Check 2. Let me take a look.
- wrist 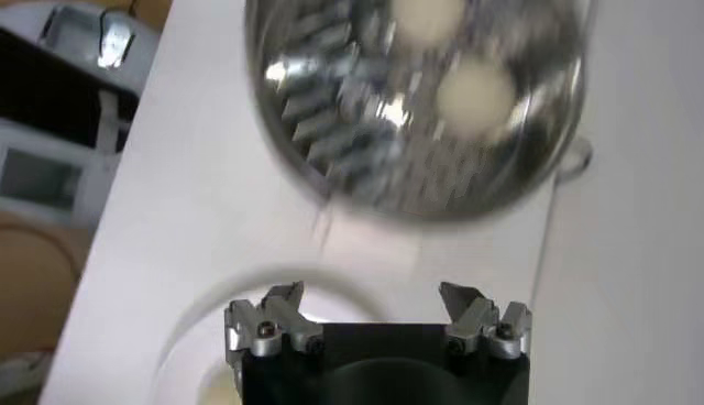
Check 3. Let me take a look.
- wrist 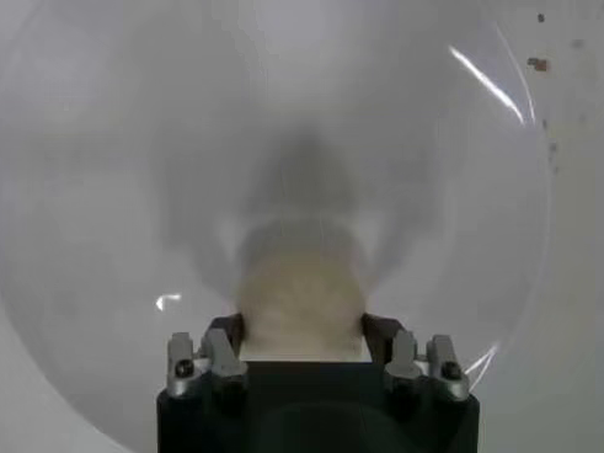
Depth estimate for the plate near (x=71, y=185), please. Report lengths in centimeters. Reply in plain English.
22 centimeters, roughly.
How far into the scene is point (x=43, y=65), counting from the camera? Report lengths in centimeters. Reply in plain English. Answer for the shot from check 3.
It's roughly 21 centimeters from the lens.
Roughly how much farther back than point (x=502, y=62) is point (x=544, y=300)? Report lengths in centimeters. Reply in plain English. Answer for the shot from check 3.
Depth difference is 4 centimeters.
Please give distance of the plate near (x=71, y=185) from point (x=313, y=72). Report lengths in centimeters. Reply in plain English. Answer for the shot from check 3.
About 15 centimeters apart.
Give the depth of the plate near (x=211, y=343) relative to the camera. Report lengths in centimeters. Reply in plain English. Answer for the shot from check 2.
About 45 centimeters.
